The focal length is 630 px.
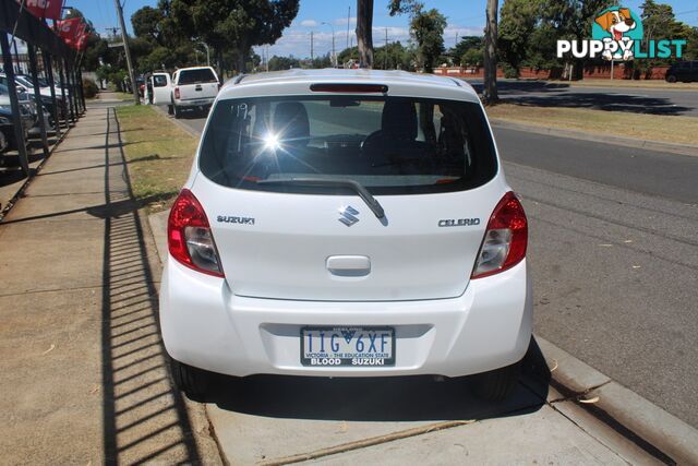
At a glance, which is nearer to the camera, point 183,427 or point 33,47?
point 183,427

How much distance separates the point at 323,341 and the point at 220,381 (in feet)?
2.77

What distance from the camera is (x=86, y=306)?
464 centimetres

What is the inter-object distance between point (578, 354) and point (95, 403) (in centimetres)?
283

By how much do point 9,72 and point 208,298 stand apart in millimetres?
8418

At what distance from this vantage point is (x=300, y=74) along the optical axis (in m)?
3.27

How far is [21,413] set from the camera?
3.22 m

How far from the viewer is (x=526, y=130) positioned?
17203mm

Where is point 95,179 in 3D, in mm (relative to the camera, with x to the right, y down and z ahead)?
(-4122, -869, 10312)

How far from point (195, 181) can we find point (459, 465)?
5.86 ft

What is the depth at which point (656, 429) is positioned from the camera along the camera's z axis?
3.12 metres

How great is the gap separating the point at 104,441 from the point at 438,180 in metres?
2.00

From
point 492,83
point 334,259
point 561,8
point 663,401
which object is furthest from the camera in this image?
point 561,8

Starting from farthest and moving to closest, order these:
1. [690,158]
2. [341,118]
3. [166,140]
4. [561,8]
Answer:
1. [561,8]
2. [166,140]
3. [690,158]
4. [341,118]

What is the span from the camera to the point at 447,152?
3.18 meters

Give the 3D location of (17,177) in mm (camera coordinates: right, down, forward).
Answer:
(-5551, -933, 10641)

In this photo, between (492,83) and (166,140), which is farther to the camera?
(492,83)

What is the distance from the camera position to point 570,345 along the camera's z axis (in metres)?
4.05

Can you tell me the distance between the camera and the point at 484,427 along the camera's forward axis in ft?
10.4

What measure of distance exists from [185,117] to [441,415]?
80.4ft

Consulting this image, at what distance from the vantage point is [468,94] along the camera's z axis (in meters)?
3.18

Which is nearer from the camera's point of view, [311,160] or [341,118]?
[311,160]

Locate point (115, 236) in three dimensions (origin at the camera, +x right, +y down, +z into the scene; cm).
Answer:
(-244, 3, 661)
